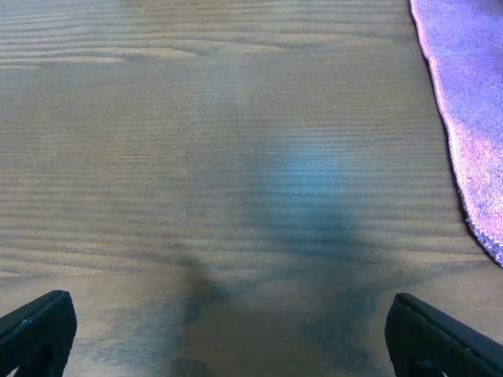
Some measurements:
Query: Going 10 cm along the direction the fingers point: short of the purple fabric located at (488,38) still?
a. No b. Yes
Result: b. Yes
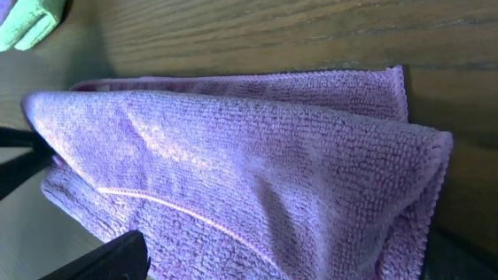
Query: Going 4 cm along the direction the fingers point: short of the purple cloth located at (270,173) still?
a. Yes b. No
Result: b. No
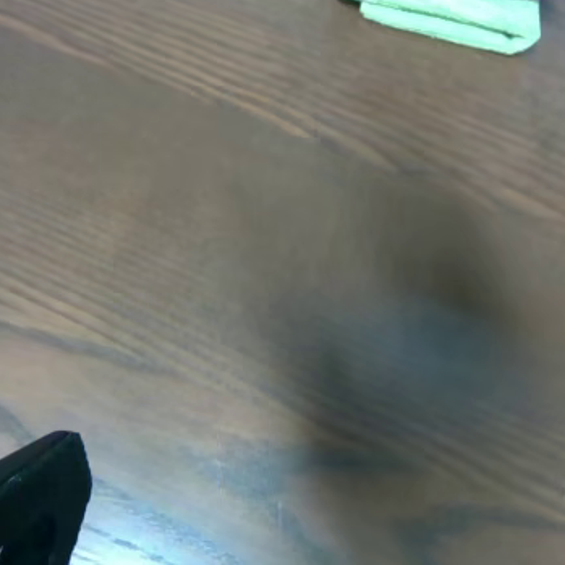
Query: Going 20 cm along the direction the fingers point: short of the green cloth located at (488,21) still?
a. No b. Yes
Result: b. Yes
